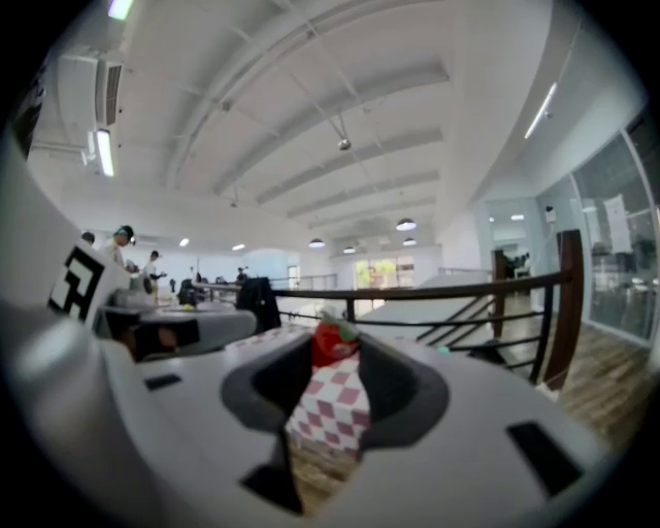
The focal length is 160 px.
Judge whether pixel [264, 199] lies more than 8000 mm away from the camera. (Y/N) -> N.
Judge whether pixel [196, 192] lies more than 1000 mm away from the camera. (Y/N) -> Y.
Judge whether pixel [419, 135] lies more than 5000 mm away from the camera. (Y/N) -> N.
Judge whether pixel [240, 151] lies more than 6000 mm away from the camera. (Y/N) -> N.
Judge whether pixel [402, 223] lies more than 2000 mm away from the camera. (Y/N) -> Y.
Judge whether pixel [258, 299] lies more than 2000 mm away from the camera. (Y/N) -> N.
